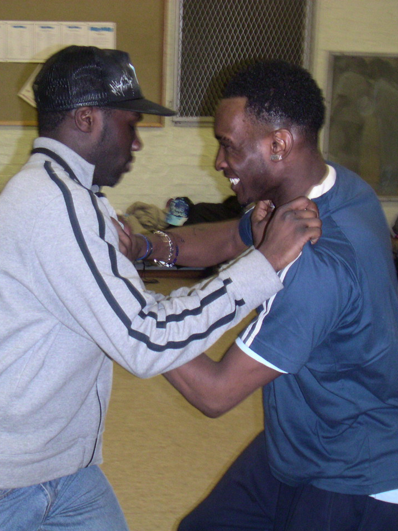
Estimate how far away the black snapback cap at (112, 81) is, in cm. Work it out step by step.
Edge pixels: (36, 107), (173, 110)
Real size ≈ 25.8 cm
Size in the image = sqrt((173 - 36)^2 + (110 - 107)^2) = 137 px
Focal length ≈ 820 px
Depth = focal length * real size / size in the image = 820 * 25.8 / 137 = 154.4 cm
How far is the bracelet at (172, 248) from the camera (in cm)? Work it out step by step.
Edge pixels: (163, 230), (163, 266)
Real size ≈ 7.0 cm
Size in the image = 266 - 230 = 36 px
Depth = focal length * real size / size in the image = 820 * 7.0 / 36 = 159.4 cm
